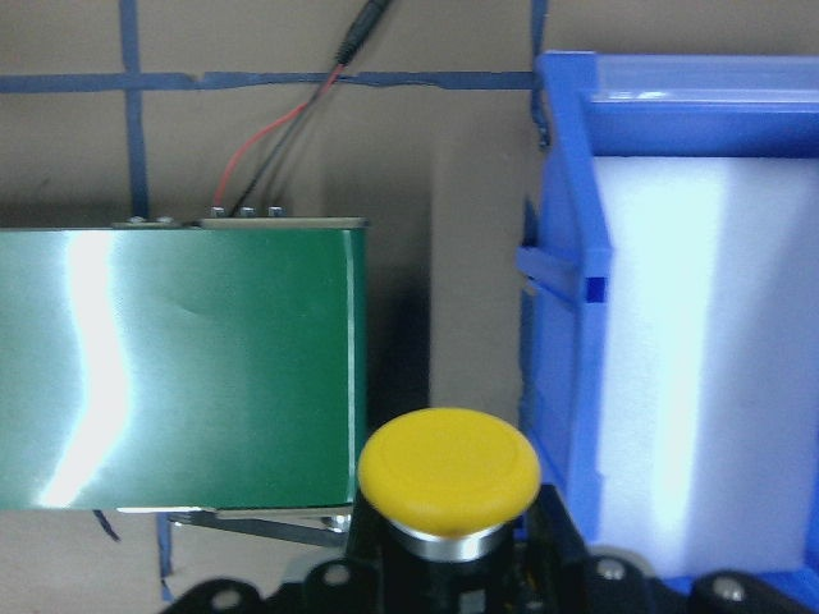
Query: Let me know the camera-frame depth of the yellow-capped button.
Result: 0.13 m
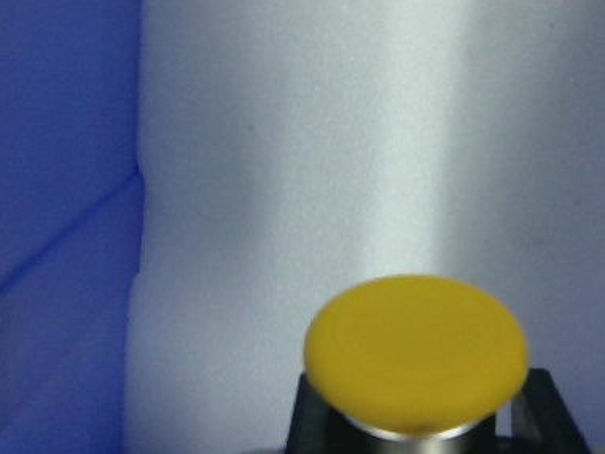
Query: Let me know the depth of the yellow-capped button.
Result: 0.14 m
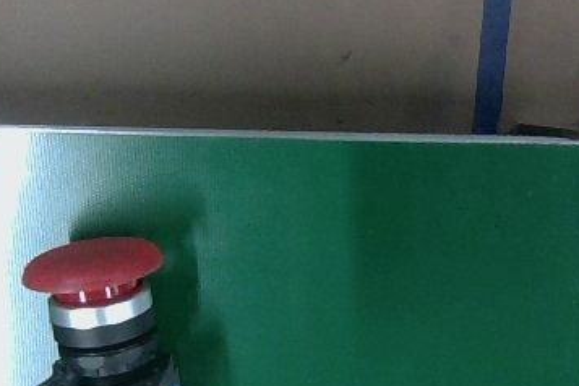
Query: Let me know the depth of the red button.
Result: 0.21 m
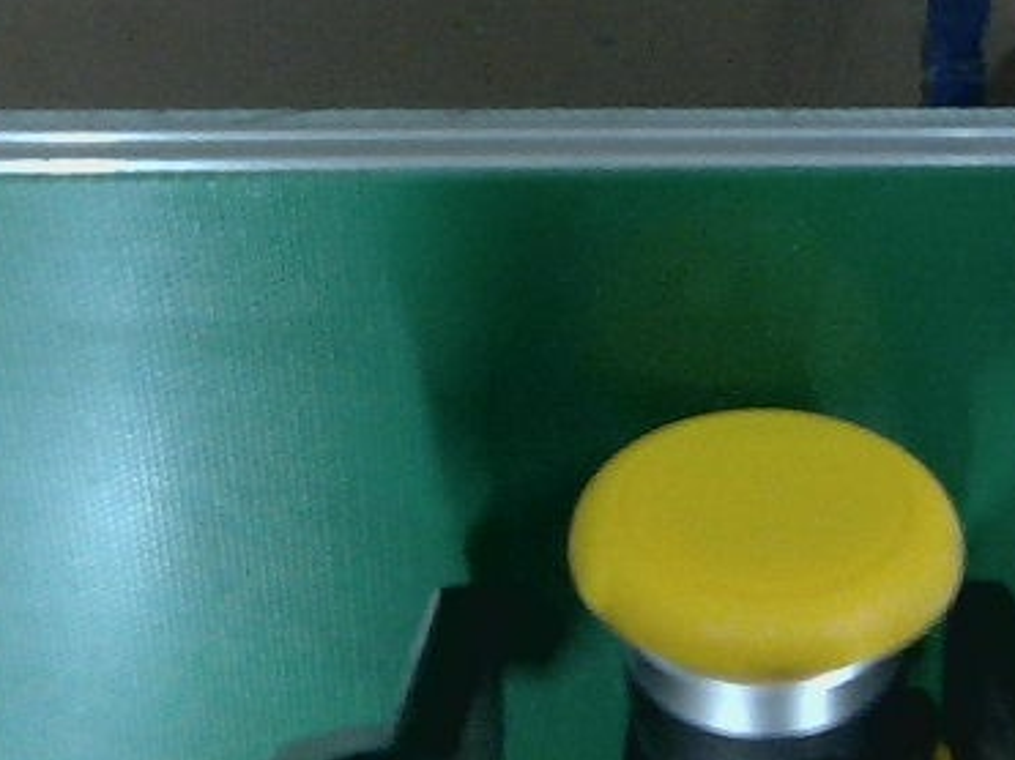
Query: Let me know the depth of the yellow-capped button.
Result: 0.13 m
